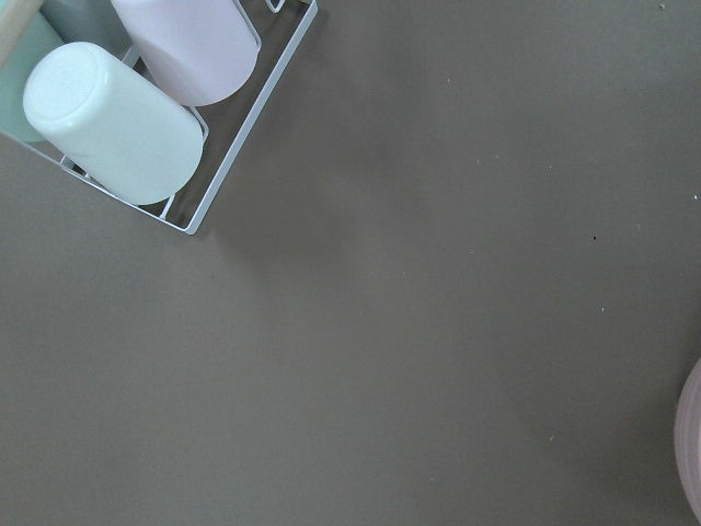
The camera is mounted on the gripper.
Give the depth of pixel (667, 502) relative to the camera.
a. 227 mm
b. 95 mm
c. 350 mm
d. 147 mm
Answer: c
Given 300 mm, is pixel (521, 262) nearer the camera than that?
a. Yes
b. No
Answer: b
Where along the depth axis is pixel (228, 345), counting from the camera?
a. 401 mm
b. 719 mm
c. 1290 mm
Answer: a
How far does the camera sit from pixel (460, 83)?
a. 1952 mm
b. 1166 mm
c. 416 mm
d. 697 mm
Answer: c
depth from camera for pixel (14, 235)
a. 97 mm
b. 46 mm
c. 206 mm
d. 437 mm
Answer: d
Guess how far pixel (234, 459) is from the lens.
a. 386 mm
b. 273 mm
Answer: a
